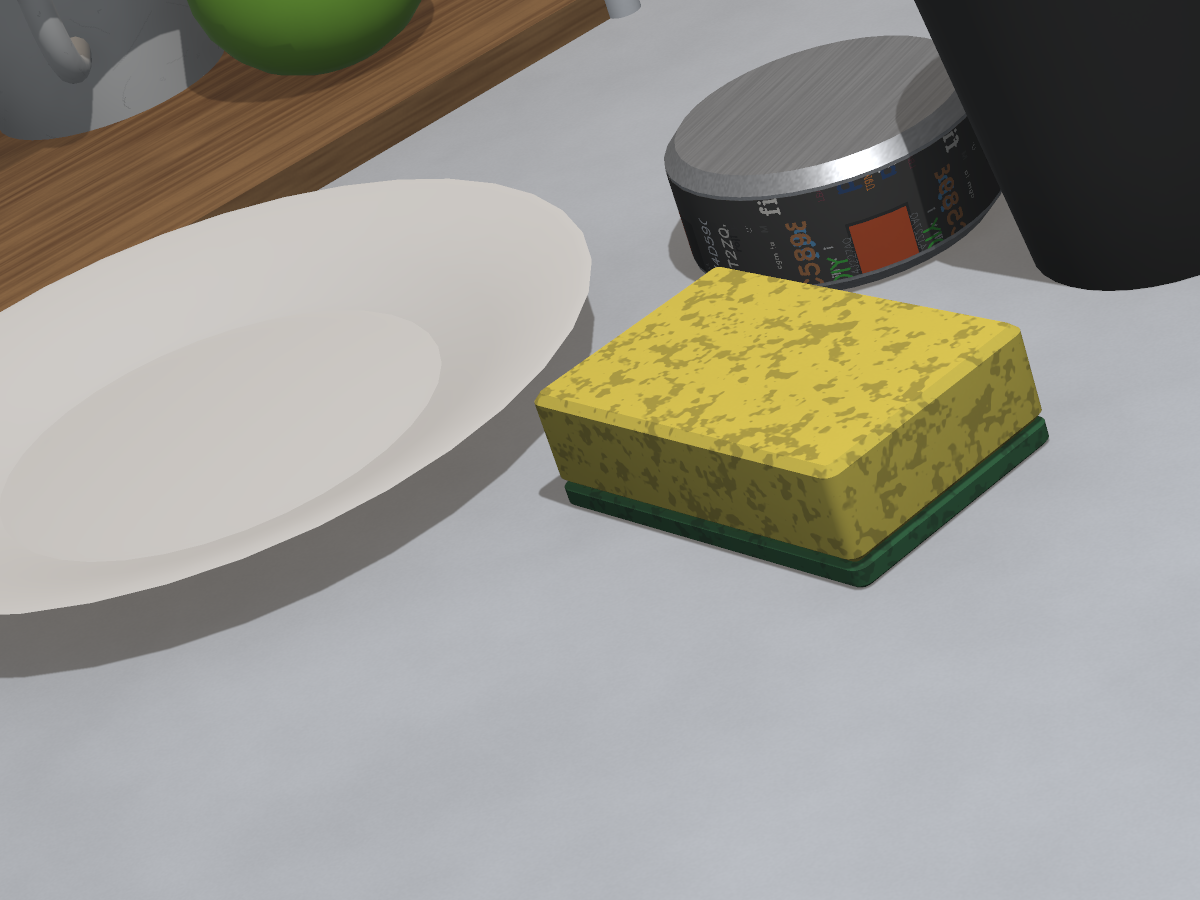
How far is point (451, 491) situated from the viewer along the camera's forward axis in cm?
77.0

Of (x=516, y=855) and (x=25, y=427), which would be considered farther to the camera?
(x=25, y=427)

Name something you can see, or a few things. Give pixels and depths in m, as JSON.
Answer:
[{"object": "plate", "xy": [265, 375], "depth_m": 0.851}, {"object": "sponge", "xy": [795, 421], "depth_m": 0.683}]

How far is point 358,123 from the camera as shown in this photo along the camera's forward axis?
3.191 ft

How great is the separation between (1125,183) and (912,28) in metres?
0.212

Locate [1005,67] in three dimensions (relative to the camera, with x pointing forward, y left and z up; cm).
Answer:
(72.5, -9.3, 8.7)

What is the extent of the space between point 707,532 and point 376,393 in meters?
0.144

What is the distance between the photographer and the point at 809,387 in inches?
27.33

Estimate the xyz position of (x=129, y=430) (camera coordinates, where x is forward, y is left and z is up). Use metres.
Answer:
(0.847, 0.126, 0.005)

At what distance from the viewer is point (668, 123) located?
3.047ft

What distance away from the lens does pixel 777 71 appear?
0.844 m

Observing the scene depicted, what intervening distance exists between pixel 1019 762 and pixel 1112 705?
0.023 meters

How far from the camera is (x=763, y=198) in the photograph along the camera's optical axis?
78.8 cm

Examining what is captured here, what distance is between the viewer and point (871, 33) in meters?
0.941

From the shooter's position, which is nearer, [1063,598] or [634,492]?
[1063,598]

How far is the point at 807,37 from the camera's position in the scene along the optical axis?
95.4 cm

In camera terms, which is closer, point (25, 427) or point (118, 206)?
point (25, 427)

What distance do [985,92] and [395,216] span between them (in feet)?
0.694
